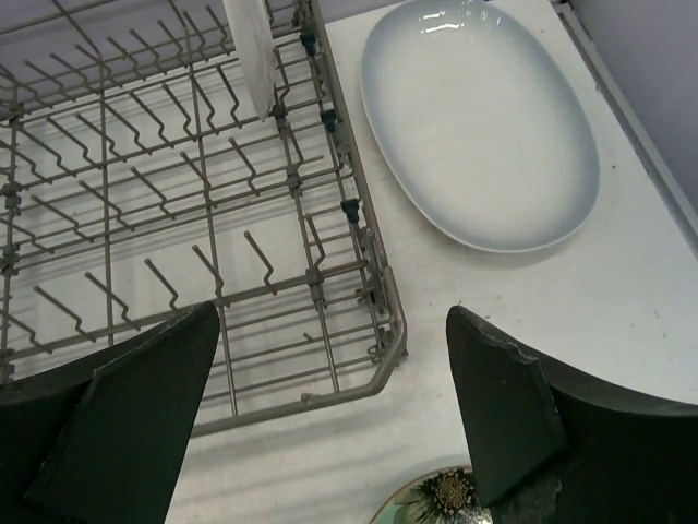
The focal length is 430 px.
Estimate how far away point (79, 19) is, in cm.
46.0
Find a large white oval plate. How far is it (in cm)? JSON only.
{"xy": [481, 128], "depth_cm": 44.1}
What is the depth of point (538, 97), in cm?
43.5
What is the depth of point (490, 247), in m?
0.372
